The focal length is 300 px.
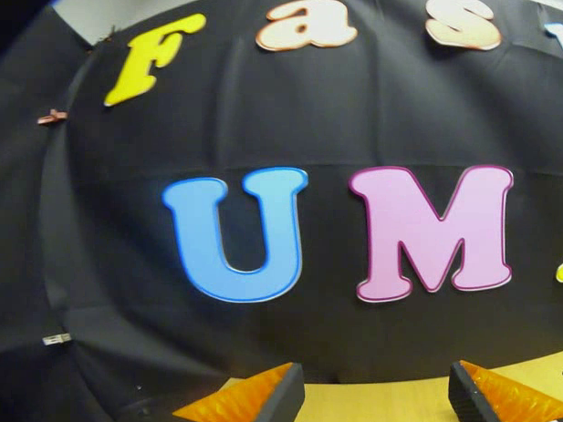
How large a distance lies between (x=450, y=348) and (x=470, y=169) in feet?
1.384

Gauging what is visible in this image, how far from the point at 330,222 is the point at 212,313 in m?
0.338

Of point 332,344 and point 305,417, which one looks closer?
point 305,417

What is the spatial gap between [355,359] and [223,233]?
15.58 inches

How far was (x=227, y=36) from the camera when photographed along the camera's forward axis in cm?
53.8

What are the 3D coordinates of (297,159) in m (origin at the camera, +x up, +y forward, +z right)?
(0.103, 0.506, 0.025)

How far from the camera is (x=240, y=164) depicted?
53.0 cm

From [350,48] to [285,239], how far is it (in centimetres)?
42.8

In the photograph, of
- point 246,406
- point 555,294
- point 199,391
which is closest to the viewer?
point 246,406

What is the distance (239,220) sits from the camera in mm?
537

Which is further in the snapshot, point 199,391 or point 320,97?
point 199,391

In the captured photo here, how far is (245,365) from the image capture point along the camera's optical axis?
23.58 inches

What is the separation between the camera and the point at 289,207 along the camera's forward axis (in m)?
0.512

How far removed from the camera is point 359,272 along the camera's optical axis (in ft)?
1.626

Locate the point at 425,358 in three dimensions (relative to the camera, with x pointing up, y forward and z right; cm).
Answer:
(-35.6, 48.4, 28.3)

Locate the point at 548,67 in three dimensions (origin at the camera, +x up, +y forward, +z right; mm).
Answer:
(392, 358, 523)

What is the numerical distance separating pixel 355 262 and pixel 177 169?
0.403 m

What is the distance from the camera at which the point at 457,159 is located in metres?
0.432

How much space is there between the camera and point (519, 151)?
15.38 inches

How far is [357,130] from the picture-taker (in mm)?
477

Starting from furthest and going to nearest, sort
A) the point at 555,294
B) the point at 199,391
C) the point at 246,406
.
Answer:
the point at 199,391, the point at 555,294, the point at 246,406

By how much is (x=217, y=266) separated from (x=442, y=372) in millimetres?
548

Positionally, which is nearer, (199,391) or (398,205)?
(398,205)
